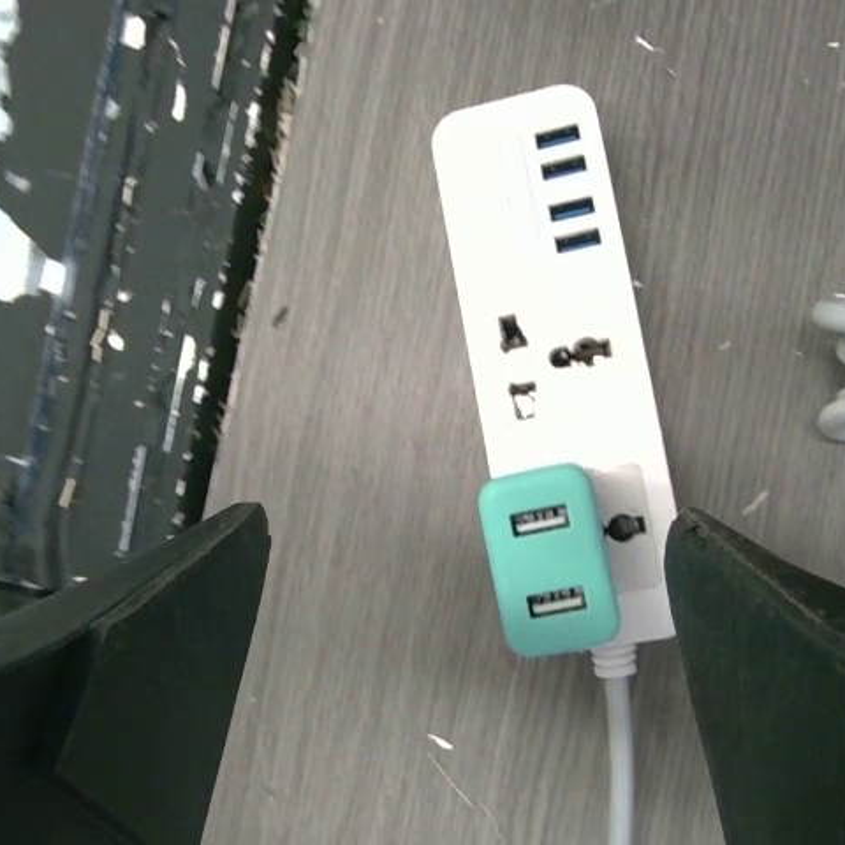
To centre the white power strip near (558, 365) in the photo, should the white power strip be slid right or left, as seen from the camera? left
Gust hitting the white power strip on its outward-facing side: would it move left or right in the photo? left
